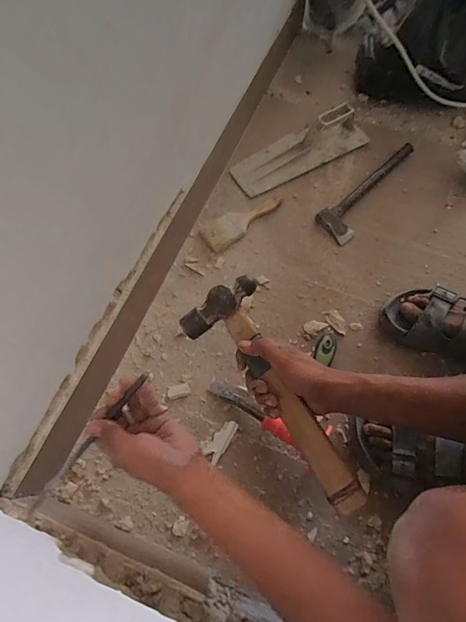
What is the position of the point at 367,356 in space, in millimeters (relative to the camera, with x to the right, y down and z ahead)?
(228, 76, 613)

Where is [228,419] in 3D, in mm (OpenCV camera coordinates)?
(-7, 170, 570)

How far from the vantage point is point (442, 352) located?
58.5 cm

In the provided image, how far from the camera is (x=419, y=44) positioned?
770 mm

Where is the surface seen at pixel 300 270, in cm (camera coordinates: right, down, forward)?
(12.7, -7.6, 67.7)

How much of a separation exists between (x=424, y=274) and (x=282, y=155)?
371mm

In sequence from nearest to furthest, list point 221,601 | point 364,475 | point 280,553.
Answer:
point 280,553 → point 221,601 → point 364,475

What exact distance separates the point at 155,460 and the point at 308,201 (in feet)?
1.897

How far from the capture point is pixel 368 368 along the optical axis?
0.612 meters

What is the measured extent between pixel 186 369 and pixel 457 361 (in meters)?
0.438

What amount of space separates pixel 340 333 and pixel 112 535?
18.09 inches

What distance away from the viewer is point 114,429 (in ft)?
1.295

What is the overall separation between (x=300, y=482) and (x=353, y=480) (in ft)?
0.483

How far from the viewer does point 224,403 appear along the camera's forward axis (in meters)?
0.577

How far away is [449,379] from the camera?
409 millimetres

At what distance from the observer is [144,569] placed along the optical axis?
0.412 metres

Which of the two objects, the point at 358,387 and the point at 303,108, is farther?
the point at 303,108

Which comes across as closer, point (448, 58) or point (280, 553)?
point (280, 553)

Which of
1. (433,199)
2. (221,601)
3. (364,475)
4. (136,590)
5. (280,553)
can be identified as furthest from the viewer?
(433,199)

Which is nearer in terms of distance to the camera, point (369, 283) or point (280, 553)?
point (280, 553)

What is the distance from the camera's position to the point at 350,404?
1.375 feet

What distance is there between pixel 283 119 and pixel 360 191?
336 mm

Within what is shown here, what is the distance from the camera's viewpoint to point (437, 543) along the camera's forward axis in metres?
0.163
